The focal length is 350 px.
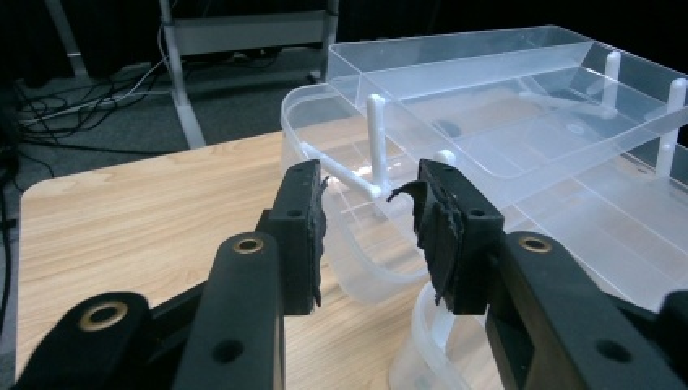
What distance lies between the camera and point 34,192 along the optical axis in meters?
0.36

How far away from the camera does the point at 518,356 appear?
2.73 inches

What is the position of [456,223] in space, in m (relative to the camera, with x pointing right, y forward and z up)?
(0.027, 0.083, -0.007)

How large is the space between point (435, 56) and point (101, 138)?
154.9 centimetres

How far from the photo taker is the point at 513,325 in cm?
7.5

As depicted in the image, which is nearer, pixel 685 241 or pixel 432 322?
pixel 432 322

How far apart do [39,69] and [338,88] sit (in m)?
1.99

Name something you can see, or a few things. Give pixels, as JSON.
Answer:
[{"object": "clear box", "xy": [518, 106]}]

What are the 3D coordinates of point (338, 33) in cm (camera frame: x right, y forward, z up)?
(-3.5, 222.4, 102.4)

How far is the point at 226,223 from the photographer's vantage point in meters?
0.37

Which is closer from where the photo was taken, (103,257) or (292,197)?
(292,197)

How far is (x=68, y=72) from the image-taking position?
5.453 feet

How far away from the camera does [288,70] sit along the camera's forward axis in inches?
81.12

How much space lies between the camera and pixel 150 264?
0.32 m

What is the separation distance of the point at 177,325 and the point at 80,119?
1817mm

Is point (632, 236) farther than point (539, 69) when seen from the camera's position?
No

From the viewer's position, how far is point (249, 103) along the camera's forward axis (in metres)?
1.76

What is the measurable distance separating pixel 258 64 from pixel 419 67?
2034 millimetres
